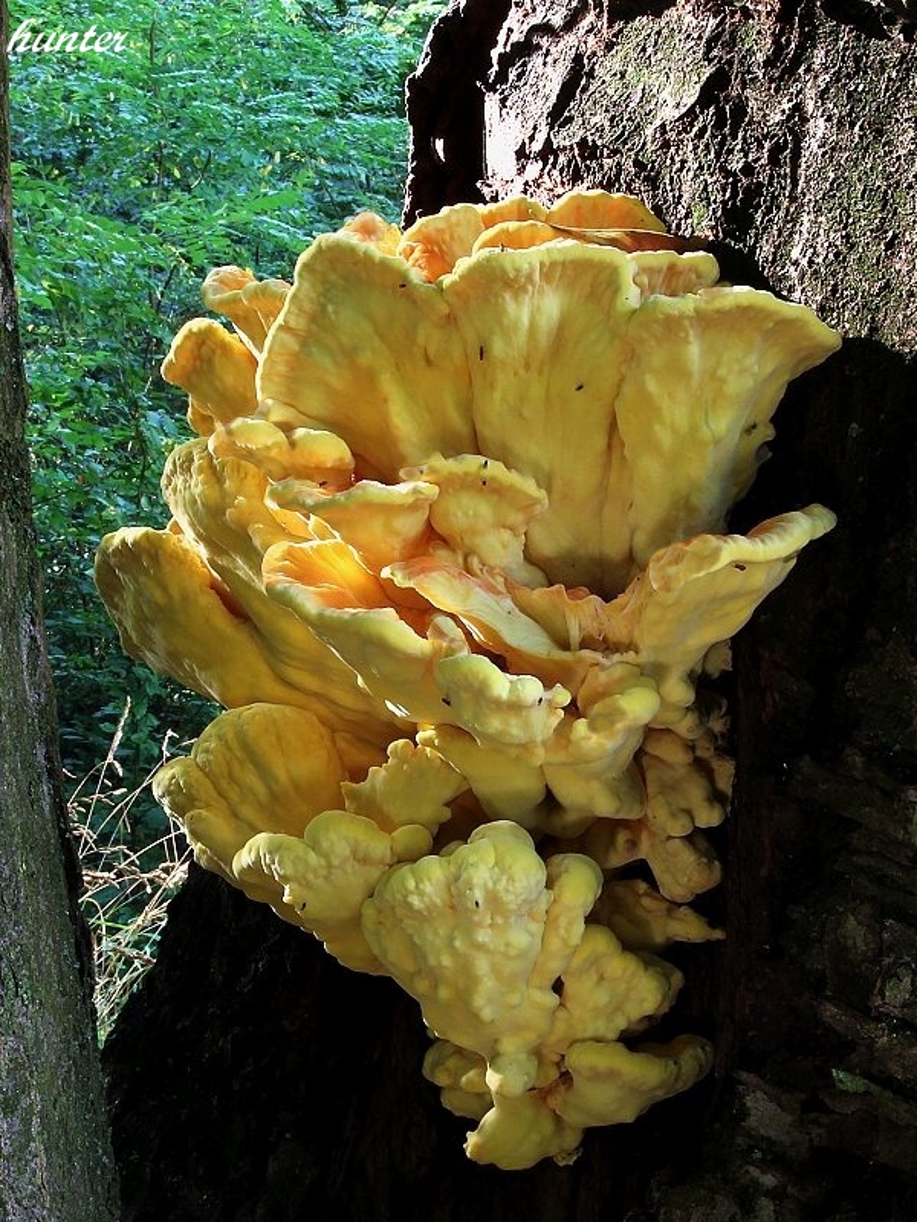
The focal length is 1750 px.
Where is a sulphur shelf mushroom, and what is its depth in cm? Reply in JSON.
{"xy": [479, 627], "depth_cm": 81.3}
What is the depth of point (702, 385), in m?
0.791
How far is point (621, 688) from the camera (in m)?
0.805
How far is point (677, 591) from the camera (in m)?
0.781
